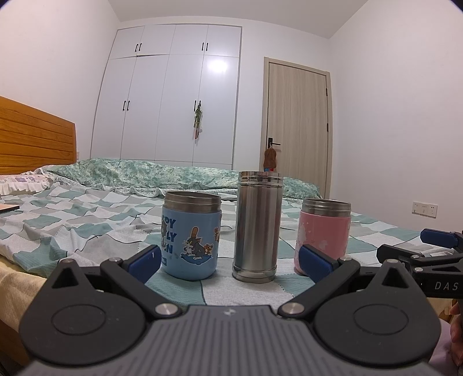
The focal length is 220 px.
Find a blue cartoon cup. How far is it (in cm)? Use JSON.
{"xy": [191, 239], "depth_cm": 25.8}
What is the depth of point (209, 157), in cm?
234.0
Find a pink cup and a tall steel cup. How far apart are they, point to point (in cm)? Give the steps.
Pink cup: pixel (324, 231), depth ~ 27.6 cm
Tall steel cup: pixel (257, 227), depth ~ 27.2 cm
Difference in the image plane ~ 9.5 cm
Depth difference = 27.6 - 27.2 = 0.4 cm
Straight-line distance = sqrt(difference in the image plane**2 + depth difference**2) = sqrt(9.5**2 + 0.4**2) = 9.5 cm
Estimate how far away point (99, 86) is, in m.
2.118
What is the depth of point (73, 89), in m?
1.611
